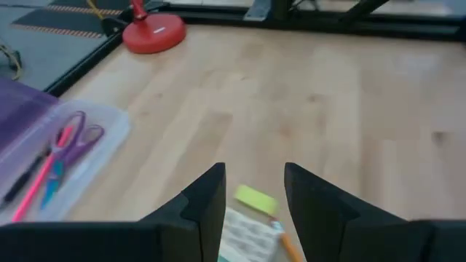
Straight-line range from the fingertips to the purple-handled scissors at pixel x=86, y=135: 36.1 cm.
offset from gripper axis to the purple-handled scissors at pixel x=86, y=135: Left 24.7 cm and down 7.5 cm.
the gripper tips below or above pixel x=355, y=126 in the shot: Below.
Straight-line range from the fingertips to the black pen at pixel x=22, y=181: 36.7 cm.
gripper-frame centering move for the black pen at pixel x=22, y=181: Left 29.9 cm and down 11.5 cm.
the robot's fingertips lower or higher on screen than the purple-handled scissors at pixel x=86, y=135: Lower.
